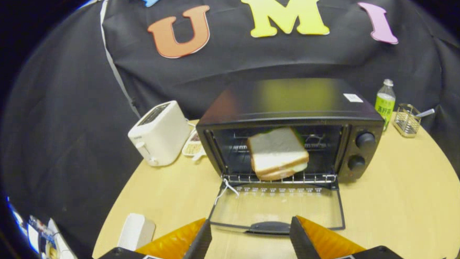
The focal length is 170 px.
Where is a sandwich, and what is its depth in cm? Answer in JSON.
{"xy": [277, 153], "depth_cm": 33.1}
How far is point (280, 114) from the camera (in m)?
0.27
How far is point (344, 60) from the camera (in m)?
0.54
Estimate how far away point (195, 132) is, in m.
0.65
